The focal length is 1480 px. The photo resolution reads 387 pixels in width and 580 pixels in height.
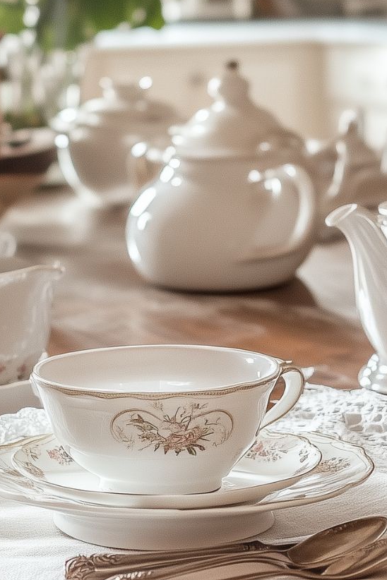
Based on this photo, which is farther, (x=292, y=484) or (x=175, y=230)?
(x=175, y=230)

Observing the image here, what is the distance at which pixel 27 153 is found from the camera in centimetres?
156

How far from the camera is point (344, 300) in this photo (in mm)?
1319

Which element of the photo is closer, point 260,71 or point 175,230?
point 175,230

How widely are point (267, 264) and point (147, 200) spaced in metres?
0.12

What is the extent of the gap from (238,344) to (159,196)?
206 millimetres

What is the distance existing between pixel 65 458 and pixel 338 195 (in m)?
0.82

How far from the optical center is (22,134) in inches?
65.6

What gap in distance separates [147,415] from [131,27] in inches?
51.0

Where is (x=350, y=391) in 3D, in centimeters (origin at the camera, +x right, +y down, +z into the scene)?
(11, 7, 101)

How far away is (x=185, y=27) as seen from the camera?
4.10 metres

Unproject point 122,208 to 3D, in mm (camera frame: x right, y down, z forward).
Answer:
(-85, -98, 1776)

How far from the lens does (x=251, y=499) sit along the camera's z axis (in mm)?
721

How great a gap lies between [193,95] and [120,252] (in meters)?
2.30

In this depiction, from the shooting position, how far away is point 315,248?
1.55m

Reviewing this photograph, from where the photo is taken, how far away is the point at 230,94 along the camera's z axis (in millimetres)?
1365

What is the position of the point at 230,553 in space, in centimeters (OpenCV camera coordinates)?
(2, 12, 70)

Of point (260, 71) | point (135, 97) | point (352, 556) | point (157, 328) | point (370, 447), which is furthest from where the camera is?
point (260, 71)

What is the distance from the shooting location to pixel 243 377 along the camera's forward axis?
2.56ft

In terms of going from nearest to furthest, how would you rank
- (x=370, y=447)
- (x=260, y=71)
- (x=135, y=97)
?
1. (x=370, y=447)
2. (x=135, y=97)
3. (x=260, y=71)

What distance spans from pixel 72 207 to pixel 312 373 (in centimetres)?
82

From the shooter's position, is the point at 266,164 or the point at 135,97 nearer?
the point at 266,164

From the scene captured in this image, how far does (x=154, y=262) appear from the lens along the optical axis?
1.34m
